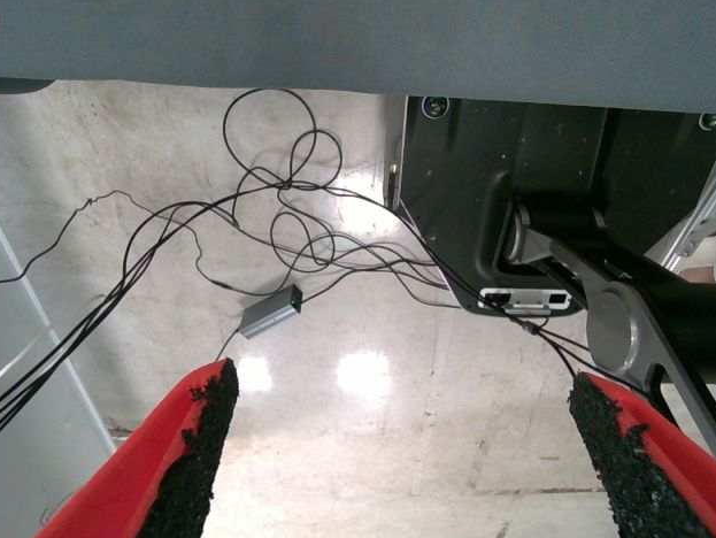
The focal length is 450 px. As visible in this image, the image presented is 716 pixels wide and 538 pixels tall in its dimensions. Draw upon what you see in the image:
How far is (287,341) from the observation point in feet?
5.138

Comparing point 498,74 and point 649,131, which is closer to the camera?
point 498,74

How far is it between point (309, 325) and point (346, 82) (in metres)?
1.361

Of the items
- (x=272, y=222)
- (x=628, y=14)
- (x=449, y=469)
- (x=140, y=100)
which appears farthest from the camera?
(x=449, y=469)

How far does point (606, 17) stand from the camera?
18.8cm

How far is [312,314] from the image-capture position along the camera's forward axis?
1.490 meters

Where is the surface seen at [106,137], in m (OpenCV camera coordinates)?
(-0.629, -0.329, 1.120)

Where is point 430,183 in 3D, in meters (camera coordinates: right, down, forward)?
(0.143, -0.169, 0.887)

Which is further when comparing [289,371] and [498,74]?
[289,371]

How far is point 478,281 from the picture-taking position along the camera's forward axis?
3.241 ft

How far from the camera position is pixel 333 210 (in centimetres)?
125.5

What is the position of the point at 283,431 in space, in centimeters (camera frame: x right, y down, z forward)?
(-31.8, 69.4, 189.6)

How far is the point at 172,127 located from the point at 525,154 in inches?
32.65

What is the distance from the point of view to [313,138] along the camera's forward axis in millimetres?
1125

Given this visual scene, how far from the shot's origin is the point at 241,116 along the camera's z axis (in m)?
1.094

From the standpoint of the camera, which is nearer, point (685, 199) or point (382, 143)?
point (685, 199)

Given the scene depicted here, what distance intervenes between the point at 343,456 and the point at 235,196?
4.449 feet

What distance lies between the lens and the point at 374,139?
1129 millimetres

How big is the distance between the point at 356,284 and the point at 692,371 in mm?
1046

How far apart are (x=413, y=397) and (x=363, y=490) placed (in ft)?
2.545

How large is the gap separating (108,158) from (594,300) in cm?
115.8

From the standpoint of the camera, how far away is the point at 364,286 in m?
1.422

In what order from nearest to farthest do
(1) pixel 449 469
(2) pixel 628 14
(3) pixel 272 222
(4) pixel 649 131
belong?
(2) pixel 628 14 → (4) pixel 649 131 → (3) pixel 272 222 → (1) pixel 449 469
